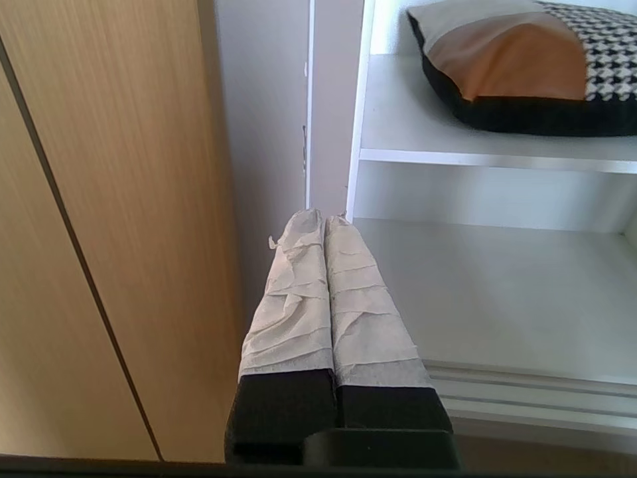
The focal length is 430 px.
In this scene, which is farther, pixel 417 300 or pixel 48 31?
pixel 417 300

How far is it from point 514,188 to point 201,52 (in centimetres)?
101.9

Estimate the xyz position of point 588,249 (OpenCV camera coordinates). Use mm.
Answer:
(677, 28, 1152)

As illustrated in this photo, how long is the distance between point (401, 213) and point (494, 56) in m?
0.605

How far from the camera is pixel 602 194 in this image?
1146mm

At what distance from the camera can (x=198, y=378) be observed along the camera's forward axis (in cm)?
54.6

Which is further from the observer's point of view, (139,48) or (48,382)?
(48,382)

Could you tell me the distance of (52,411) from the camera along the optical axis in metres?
0.614

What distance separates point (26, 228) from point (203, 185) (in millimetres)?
195

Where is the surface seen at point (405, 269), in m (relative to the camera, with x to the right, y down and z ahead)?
(0.206, 0.074, 1.072)

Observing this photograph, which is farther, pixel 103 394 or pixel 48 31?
pixel 103 394

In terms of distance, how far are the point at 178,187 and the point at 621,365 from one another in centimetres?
93.2

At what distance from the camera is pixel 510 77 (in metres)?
0.630

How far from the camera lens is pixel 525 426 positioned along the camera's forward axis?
0.850 meters

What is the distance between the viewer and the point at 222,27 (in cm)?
41.1

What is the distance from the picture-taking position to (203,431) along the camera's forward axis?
2.095 feet

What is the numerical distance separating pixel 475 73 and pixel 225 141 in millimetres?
421

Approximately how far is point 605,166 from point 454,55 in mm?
253

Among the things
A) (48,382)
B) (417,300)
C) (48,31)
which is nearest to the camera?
(48,31)

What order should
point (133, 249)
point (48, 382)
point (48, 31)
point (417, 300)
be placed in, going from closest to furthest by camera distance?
point (48, 31) → point (133, 249) → point (48, 382) → point (417, 300)

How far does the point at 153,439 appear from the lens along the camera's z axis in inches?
25.95

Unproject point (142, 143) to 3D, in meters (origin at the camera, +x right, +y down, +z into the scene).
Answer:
(-0.146, -0.080, 0.347)

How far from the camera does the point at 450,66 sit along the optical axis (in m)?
0.641
